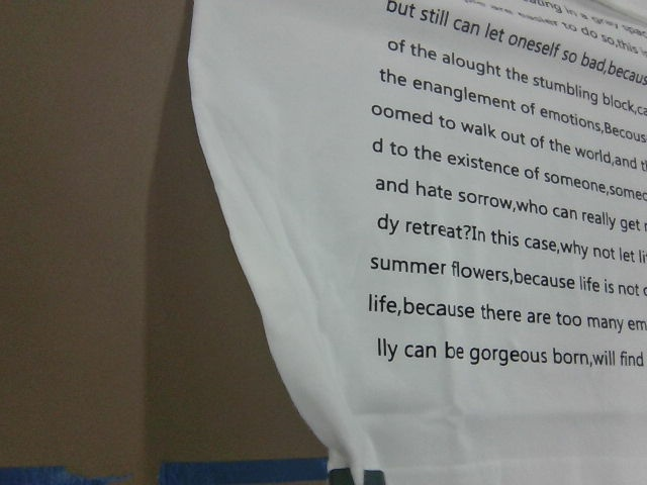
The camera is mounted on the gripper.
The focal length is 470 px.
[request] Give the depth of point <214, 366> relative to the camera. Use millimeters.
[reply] Roughly 217 millimeters.
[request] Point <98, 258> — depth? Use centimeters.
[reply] Maybe 21.1 centimeters.
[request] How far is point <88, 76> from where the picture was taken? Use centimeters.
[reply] About 22.6 centimeters from the camera.
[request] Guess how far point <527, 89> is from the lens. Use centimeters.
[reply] About 30.7 centimeters from the camera.
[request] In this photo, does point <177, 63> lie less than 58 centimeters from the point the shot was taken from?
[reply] yes
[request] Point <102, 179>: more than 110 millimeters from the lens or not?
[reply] yes
